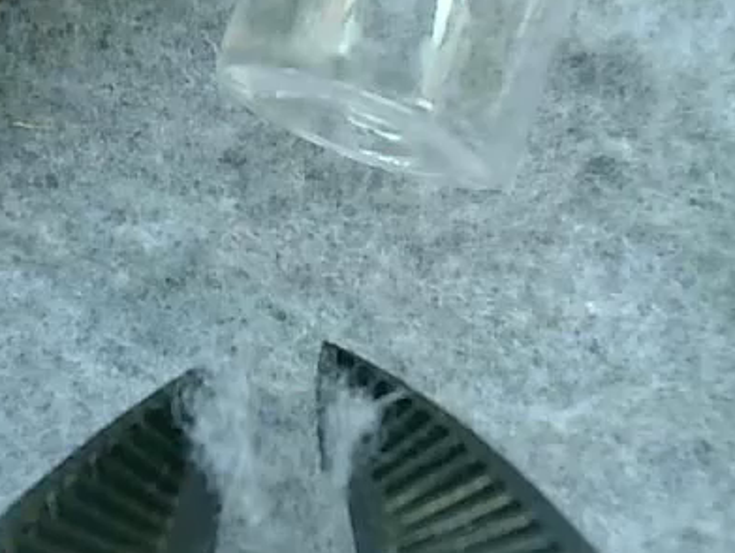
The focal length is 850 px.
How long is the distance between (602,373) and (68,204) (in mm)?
86

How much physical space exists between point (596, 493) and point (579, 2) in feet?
0.243

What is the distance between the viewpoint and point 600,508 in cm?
13.2

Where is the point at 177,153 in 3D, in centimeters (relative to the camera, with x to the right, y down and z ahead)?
(-3.0, -1.9, 12.9)

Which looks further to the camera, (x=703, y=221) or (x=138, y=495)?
(x=703, y=221)

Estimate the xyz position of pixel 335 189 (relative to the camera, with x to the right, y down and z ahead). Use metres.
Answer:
(-0.005, -0.014, 0.130)

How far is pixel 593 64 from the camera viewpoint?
132mm

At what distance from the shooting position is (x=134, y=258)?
0.424 ft

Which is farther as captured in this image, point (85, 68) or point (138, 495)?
point (85, 68)

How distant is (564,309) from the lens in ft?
0.433

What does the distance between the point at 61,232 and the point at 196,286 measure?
0.90 inches

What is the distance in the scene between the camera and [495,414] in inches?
5.18

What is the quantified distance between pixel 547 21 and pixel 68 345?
8.9 cm

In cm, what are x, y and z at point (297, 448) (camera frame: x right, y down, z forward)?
(-1.1, 2.6, 13.0)

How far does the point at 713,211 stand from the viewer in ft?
0.435

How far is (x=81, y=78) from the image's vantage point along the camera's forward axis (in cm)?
12.9

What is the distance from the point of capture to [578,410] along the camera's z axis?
132 mm

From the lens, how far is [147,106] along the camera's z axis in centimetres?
12.9

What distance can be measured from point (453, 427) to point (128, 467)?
0.041 meters

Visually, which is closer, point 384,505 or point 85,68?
point 384,505

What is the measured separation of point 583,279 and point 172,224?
63 millimetres
